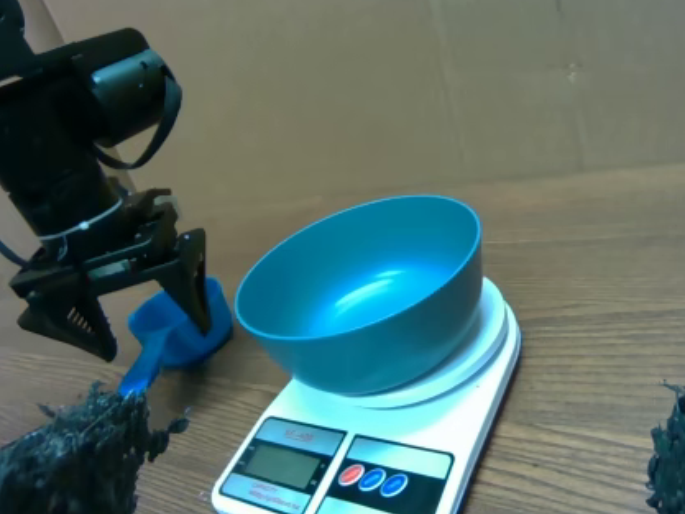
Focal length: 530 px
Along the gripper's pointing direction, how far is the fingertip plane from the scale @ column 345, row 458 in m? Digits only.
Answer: 0.155
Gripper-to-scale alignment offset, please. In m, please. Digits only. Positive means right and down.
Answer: [-0.038, +0.183]
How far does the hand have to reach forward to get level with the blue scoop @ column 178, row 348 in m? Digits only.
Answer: 0.307
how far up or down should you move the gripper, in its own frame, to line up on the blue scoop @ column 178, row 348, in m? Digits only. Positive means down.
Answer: +0.221
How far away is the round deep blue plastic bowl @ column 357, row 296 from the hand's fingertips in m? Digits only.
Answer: 0.333
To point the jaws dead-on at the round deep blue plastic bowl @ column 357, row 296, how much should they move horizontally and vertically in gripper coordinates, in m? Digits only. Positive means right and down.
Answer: [-0.043, +0.156]
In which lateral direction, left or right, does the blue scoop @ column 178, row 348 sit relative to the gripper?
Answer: left
